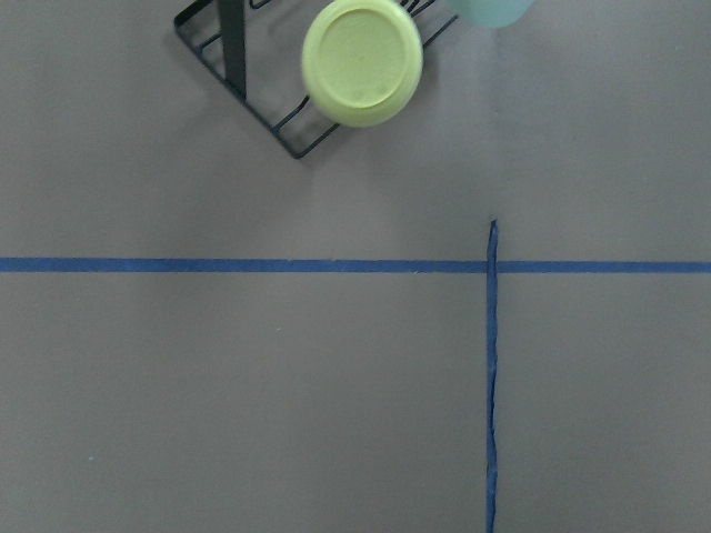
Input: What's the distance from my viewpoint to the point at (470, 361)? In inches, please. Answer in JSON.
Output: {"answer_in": 16.8}
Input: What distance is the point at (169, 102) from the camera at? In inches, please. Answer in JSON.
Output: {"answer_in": 15.1}
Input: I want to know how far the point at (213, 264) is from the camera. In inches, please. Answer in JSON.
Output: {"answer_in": 15.3}
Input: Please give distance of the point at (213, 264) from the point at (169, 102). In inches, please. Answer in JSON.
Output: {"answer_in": 4.9}
